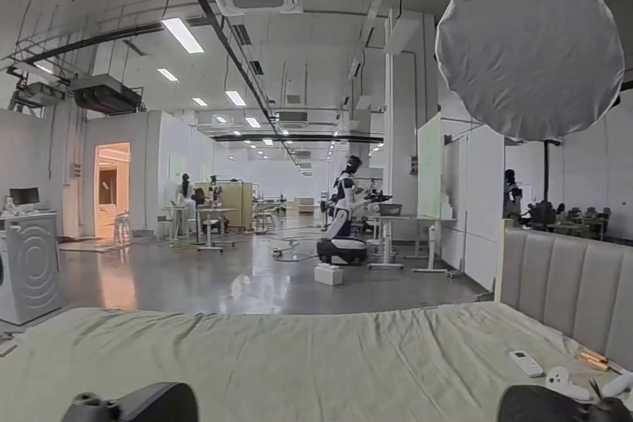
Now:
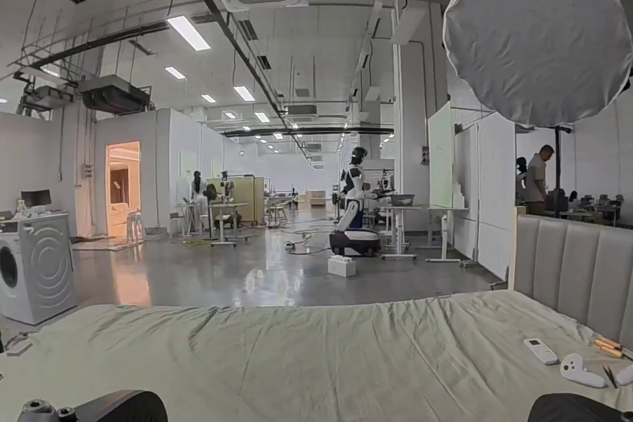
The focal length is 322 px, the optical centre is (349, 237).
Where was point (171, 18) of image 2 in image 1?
[166, 20]
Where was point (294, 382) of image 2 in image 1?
[279, 391]
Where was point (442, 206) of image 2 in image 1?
[430, 216]
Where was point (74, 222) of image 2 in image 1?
[61, 222]
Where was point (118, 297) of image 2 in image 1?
[103, 300]
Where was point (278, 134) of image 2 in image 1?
[268, 140]
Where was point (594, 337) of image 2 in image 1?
[580, 350]
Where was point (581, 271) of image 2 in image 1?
[568, 284]
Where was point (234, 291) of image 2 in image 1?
[220, 297]
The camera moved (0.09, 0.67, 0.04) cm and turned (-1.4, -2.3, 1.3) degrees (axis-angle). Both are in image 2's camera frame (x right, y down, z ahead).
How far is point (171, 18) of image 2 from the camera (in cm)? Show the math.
Match in image 1: (166, 20)
Lens distortion: too large to triangulate
Estimated depth: about 329.9 cm
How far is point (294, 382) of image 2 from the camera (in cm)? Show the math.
Match in image 1: (279, 391)
Lens distortion: too large to triangulate
Estimated depth: about 72.7 cm
